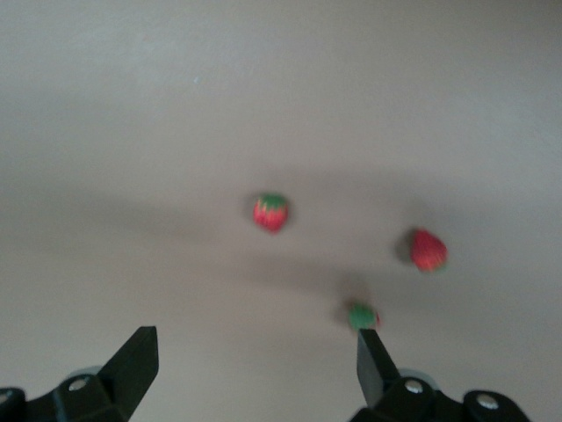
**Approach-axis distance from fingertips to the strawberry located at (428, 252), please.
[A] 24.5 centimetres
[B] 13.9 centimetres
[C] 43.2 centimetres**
B

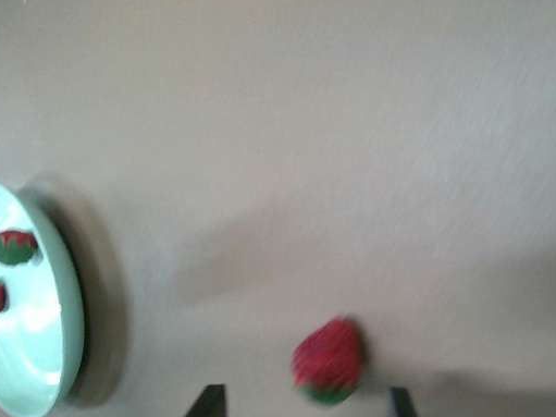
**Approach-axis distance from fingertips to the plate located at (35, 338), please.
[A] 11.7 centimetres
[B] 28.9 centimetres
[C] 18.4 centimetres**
C

